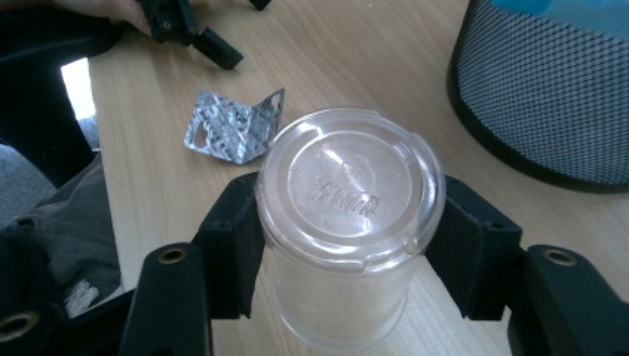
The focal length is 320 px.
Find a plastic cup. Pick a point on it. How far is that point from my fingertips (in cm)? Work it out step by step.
Where the fingertips would meet: at (339, 196), depth ≈ 11.2 cm
Plastic cup: at (350, 189), depth ≈ 8.6 cm
Ahead = object depth - fingertip depth = 8.6 - 11.2 = -2.6 cm
Right of the fingertips ≈ 0.1 cm
Down from the fingertips ≈ -0.3 cm
Distance = sqrt(ahead^2 + right^2 + down^2) = sqrt((-2.6)^2 + 0.1^2 + (-0.3)^2) = 2.6 cm
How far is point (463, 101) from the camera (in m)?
0.258
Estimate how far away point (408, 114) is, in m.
0.271
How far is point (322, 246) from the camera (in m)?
0.078
